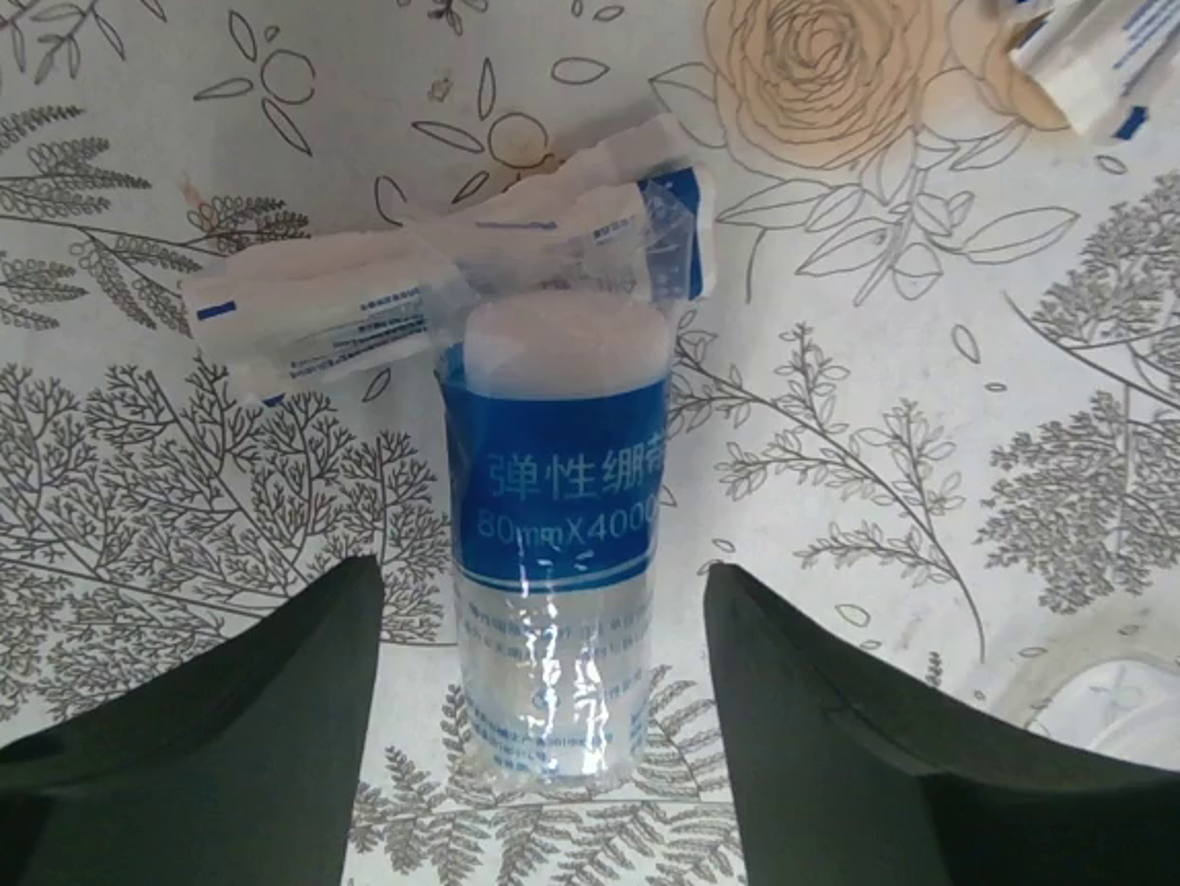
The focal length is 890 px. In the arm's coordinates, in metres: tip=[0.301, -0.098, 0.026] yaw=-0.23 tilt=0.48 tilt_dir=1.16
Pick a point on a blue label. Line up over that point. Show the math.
Blue label: pixel (558, 459)
Where the gripper would land: (547, 579)
Gap right in the image ≈ 0.001 m
Gap up in the image ≈ 0.027 m
Image right, in the arm's axes = (cos(yaw), sin(yaw)) = (cos(-0.23), sin(-0.23)) = (0.974, -0.228)
Image up, in the arm's axes = (-sin(yaw), cos(yaw)) = (0.228, 0.974)
Move = gap right × image right + gap up × image up = 0.001 × (0.974, -0.228) + 0.027 × (0.228, 0.974) = (0.007, 0.026) m
Goal = tip + move = (0.301, -0.098) + (0.007, 0.026) = (0.308, -0.072) m
Distance to move = √(0.007² + 0.026²) = 0.027 m
Lined up to begin with (within 0.02 m)? 0.027 ≥ 0.02, so no
